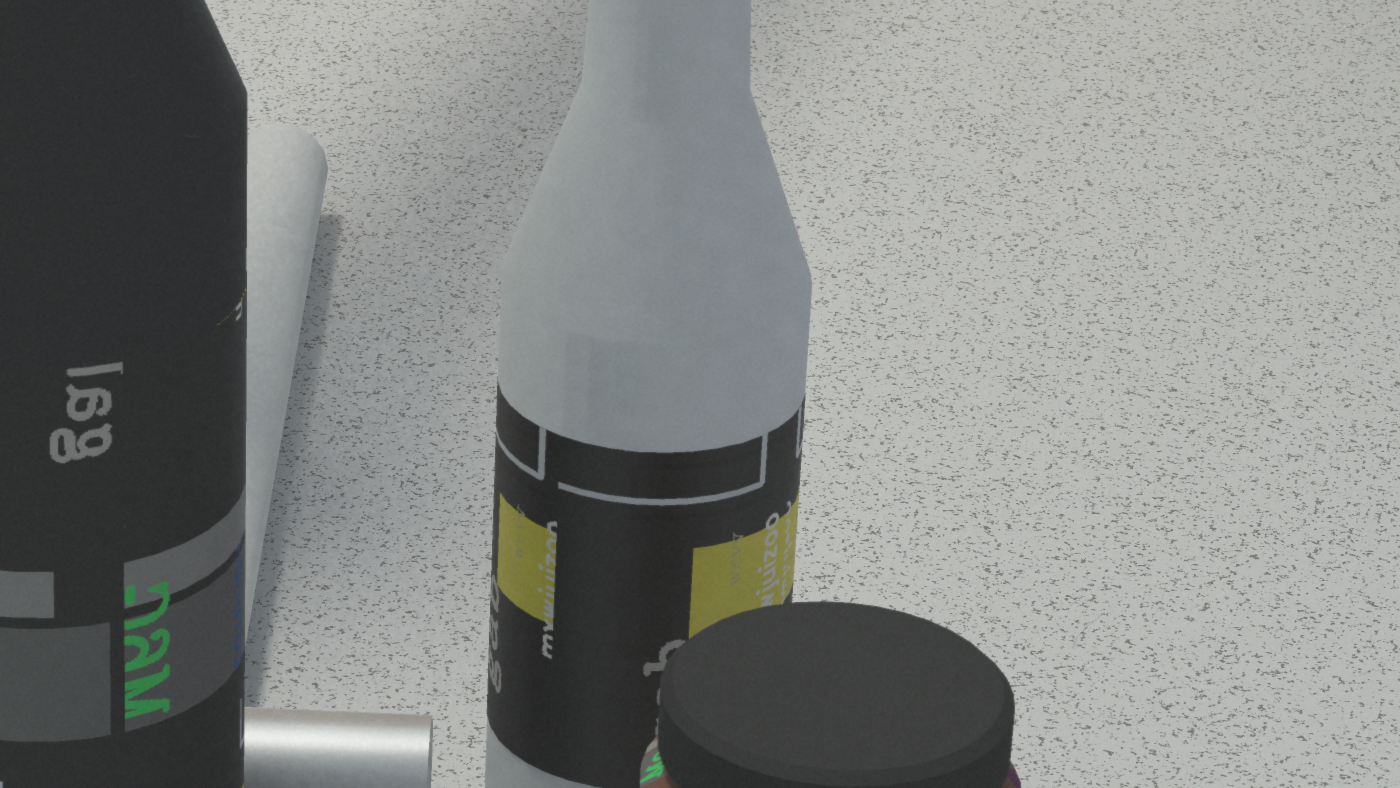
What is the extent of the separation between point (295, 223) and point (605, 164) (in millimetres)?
324

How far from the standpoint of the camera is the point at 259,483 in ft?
3.578

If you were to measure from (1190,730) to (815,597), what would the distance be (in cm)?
9.7

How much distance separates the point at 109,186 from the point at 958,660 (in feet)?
0.557

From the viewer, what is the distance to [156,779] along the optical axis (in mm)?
897

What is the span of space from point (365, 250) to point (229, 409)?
37.2 centimetres

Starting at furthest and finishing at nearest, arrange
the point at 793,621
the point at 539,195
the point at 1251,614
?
1. the point at 1251,614
2. the point at 539,195
3. the point at 793,621

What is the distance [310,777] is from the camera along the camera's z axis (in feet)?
3.211

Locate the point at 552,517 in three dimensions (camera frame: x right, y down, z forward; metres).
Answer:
(-0.028, 0.024, 0.921)

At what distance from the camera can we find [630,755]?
0.938 m

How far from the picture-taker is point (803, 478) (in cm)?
114.8

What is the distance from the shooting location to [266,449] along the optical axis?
3.628ft

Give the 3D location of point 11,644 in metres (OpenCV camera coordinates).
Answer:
(-0.125, 0.046, 0.874)

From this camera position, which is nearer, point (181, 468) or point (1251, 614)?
point (181, 468)

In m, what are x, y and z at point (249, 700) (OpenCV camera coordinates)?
(-0.098, 0.067, 1.043)

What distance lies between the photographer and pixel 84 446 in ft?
2.813

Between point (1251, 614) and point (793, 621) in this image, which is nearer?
point (793, 621)

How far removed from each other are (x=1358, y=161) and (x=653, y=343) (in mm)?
479

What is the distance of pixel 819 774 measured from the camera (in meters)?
0.803

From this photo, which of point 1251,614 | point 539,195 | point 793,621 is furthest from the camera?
point 1251,614

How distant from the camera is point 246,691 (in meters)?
1.047

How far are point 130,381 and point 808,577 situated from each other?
0.283m

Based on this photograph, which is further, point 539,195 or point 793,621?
point 539,195
